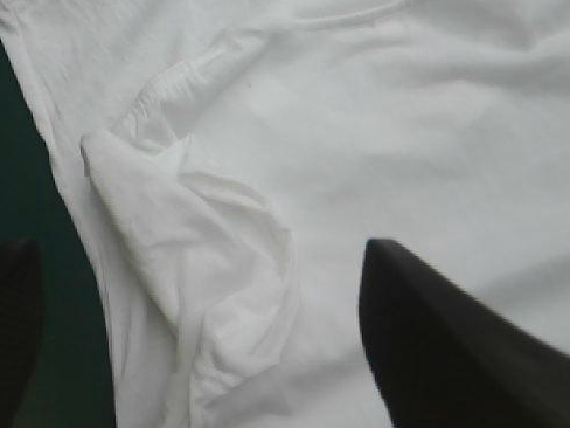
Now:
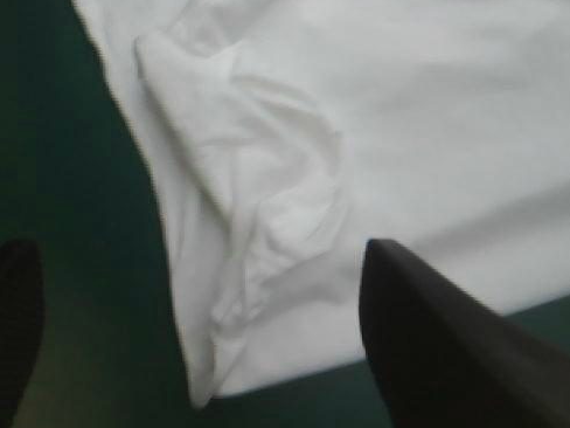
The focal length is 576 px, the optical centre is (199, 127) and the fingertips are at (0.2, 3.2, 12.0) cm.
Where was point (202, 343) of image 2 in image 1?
out of view
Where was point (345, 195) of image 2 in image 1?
[293, 298]
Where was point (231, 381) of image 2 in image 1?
out of view
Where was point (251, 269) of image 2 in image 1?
[196, 389]
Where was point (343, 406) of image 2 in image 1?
out of view
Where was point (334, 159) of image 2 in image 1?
[283, 258]
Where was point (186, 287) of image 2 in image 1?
[130, 406]
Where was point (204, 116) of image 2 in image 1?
[152, 217]
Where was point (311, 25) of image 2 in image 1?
[259, 116]
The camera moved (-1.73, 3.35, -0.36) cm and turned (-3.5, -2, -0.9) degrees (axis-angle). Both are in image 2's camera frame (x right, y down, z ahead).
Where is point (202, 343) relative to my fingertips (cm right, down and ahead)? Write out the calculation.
Same point in image 1: out of view, so can't triangulate
Estimated depth ~ 29.9 cm
Right of the camera = (x - centre x) * depth / focal length = (202 - 199) * 29.9 / 576 = 0.2 cm
Down from the camera = (y - centre y) * depth / focal length = (343 - 127) * 29.9 / 576 = 11.2 cm
From the fingertips = (right, down, depth) - fingertips = (0.2, 11.2, 29.9) - (0.2, 3.2, 12.0) = (0.0, 8.0, 17.9) cm
If I closed now, would that point be between the fingertips? no
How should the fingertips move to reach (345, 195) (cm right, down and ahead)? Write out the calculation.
Same point in image 1: (293, 298)
Lens distortion: small
Without the rotation = (293, 298) rotated by (3.5, 2, 0.9) degrees = (310, 263)
Parallax in y = 263 - 195 = 68 px
Pixels from centre = 263 - 127 = 136 px
Depth = (focal length * move down - pixels from centre * move ahead) / parallax = (576 * 3.35 - 136 * (-0.36)) / 68 = (1929.6 - (-48.96)) / 68 = 1978.56 / 68 = 29.1 cm
Right of the camera = (x - centre x) * depth / focal length = (345 - 199) * 29.1 / 576 = 7.4 cm
Down from the camera = (y - centre y) * depth / focal length = (195 - 127) * 29.1 / 576 = 3.4 cm
From the fingertips = (right, down, depth) - fingertips = (7.4, 3.4, 29.1) - (0.2, 3.2, 12.0) = (7.2, 0.2, 17.1) cm
If I closed now, would that point be between the fingertips? no
